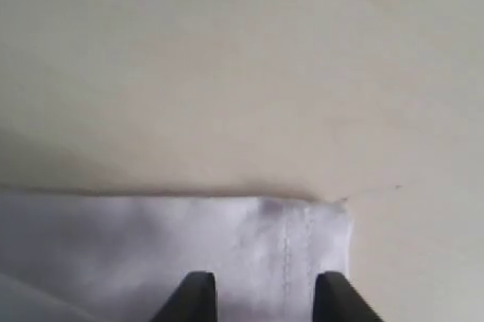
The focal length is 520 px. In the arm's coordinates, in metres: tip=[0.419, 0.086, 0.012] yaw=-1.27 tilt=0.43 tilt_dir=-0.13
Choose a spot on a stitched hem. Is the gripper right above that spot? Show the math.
Stitched hem: pixel (291, 238)
Where the gripper would land: (238, 279)
Error right in the image ≈ 0.016 m
Error up in the image ≈ 0.011 m
Image right, in the arm's axes = (cos(yaw), sin(yaw)) = (cos(-1.27), sin(-1.27)) = (0.296, -0.955)
Image up, in the arm's axes = (-sin(yaw), cos(yaw)) = (0.955, 0.296)
Move = error right * image right + error up * image up = 0.016 * (0.296, -0.955) + 0.011 * (0.955, 0.296) = (0.015, -0.012) m
Target = tip + move = (0.419, 0.086) + (0.015, -0.012) = (0.434, 0.074) m
Distance to move = sqrt(0.015^2 + (-0.012)^2) = 0.019 m
Lined up (within 0.02 m)? 0.019 < 0.02, so yes
